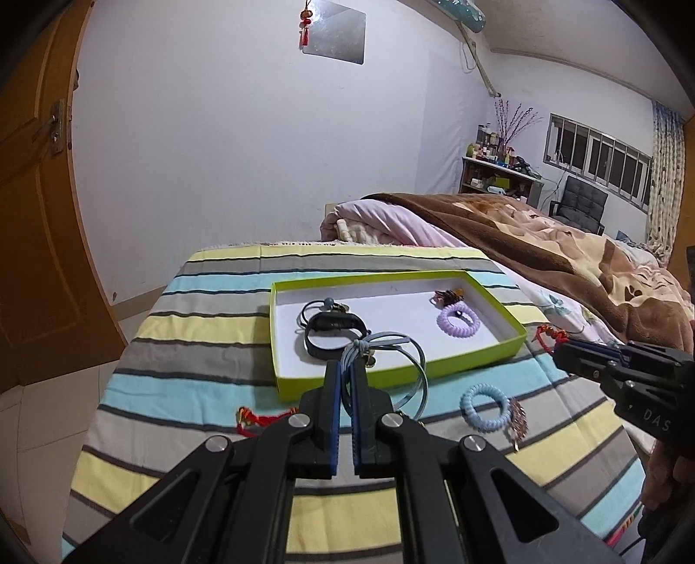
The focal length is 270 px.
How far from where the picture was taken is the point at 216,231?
1.150 metres

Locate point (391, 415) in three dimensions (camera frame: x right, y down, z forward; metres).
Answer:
(0.015, 0.037, 0.077)

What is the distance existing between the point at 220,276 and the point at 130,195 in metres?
0.921

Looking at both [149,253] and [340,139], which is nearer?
[149,253]

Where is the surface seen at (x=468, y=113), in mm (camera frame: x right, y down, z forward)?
(1128, -1676, 1787)

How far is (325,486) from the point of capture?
0.157 m

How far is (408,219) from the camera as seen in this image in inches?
26.34

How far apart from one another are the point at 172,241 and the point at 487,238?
4.113ft

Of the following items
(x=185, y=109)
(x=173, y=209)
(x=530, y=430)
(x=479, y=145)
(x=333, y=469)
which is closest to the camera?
(x=333, y=469)

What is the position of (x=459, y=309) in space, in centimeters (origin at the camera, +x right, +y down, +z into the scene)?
(15.2, 1.5, 32.7)

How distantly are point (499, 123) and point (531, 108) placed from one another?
1.361 feet

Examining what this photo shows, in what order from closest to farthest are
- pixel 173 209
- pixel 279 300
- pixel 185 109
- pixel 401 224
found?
1. pixel 279 300
2. pixel 401 224
3. pixel 185 109
4. pixel 173 209

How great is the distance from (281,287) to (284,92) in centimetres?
118.1

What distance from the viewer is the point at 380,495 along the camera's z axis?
0.152 meters

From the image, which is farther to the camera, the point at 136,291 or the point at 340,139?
the point at 340,139

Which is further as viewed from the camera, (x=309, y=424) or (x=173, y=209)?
(x=173, y=209)

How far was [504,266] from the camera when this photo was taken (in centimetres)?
58.9

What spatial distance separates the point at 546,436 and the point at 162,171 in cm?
135.2

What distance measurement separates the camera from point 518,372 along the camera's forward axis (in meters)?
0.251

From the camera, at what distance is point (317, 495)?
0.150 metres

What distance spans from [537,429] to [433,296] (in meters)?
0.230

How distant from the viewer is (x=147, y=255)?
976 mm

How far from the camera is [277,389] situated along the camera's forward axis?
8.07 inches
